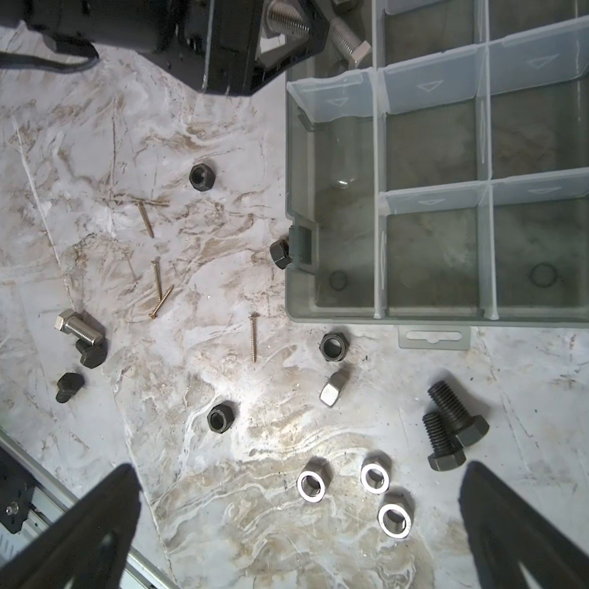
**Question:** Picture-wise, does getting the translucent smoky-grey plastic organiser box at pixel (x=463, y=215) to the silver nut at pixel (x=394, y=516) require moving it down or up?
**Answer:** Down

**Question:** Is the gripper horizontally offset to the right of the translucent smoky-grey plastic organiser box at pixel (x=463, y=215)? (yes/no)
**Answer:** No

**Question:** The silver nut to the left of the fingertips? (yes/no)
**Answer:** No

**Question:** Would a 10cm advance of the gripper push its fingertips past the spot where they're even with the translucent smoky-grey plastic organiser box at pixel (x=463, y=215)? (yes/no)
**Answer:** No

